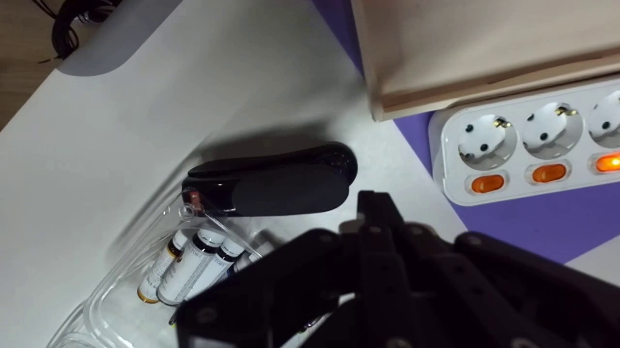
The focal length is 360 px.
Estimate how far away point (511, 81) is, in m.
0.250
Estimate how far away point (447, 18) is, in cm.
25.4
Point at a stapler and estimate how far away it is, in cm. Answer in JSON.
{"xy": [271, 186], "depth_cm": 24.3}
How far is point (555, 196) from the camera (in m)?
0.293
